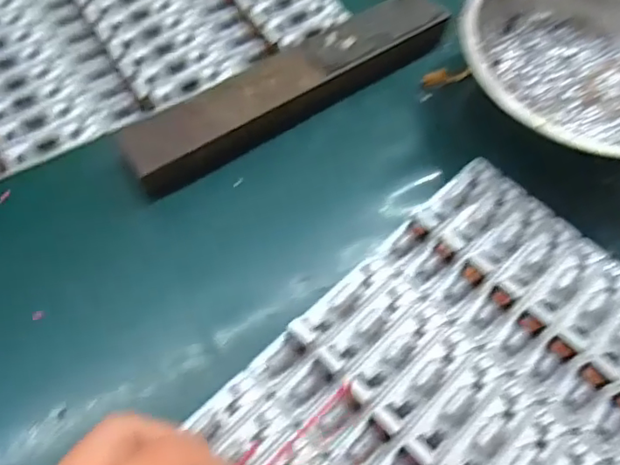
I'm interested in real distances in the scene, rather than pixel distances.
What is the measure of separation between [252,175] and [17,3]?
0.578ft

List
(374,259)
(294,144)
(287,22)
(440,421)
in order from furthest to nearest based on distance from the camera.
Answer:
(287,22) > (294,144) > (374,259) > (440,421)

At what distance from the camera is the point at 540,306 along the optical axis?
24.2cm

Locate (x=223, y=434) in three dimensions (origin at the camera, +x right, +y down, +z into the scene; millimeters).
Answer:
(-32, 76, 220)

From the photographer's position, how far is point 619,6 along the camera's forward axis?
0.318 metres

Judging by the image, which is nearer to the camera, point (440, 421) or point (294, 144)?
point (440, 421)

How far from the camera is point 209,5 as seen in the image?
1.094 feet

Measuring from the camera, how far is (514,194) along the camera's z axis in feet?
0.920

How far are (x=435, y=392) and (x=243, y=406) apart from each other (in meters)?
0.075

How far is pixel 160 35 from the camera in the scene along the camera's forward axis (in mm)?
318

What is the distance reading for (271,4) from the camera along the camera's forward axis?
0.330m

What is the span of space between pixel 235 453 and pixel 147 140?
14.1 centimetres

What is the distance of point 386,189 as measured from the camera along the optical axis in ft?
0.933

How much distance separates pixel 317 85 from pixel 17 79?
156mm

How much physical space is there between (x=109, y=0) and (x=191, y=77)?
0.074 metres

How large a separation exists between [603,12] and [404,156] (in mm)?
142

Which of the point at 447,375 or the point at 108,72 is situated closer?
the point at 447,375

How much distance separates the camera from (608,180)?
0.294 meters

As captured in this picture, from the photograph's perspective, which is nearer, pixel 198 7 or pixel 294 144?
pixel 294 144

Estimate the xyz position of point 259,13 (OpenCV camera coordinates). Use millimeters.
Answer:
(-28, -119, 317)

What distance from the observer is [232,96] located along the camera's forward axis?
282 millimetres

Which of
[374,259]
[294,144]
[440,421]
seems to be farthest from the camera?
[294,144]

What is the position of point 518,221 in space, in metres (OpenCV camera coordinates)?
(0.096, -0.005, 0.272)
